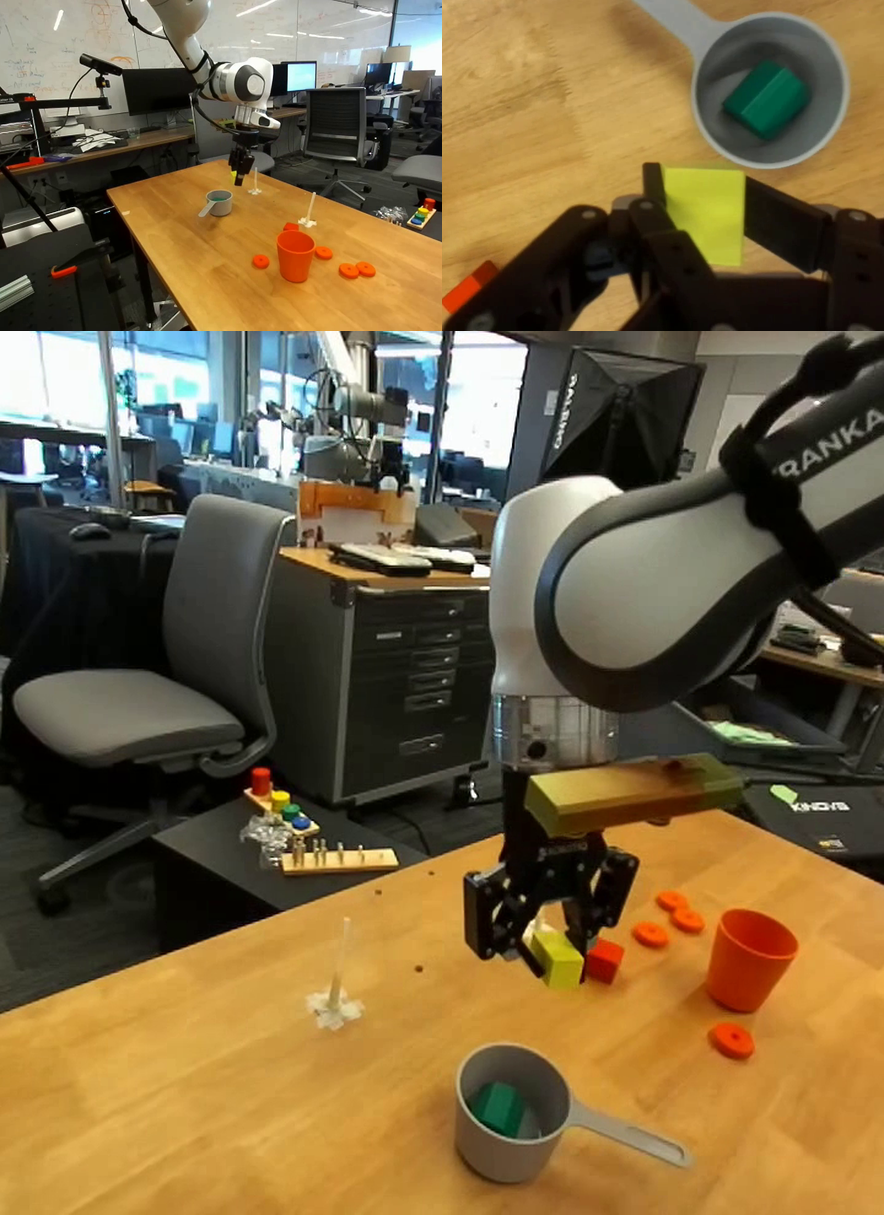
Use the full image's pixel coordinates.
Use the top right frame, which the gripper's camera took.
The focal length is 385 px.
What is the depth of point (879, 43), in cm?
26.3
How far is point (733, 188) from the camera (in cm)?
15.0
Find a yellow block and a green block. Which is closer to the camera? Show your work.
Yellow block: at (705, 214), depth ≈ 15.0 cm
Green block: at (766, 100), depth ≈ 23.8 cm
Depths: 15.0 < 23.8
Closer to the camera: yellow block
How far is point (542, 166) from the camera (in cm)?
28.8
